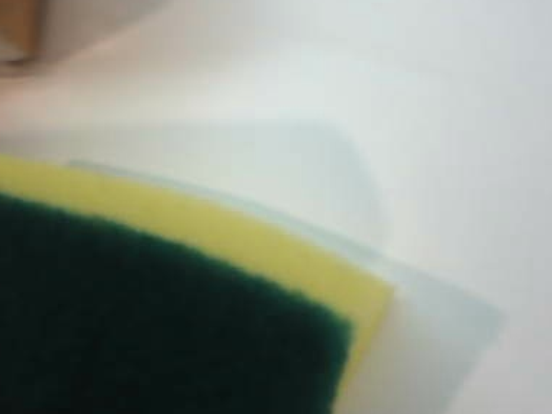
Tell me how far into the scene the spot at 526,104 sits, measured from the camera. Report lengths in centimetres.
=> 9.2 centimetres.
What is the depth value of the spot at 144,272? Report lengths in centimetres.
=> 8.9 centimetres.
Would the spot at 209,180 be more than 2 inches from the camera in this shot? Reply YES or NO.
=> YES.
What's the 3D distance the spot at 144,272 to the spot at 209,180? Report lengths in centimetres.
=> 2.3 centimetres.
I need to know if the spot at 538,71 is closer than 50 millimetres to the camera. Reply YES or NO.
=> NO.
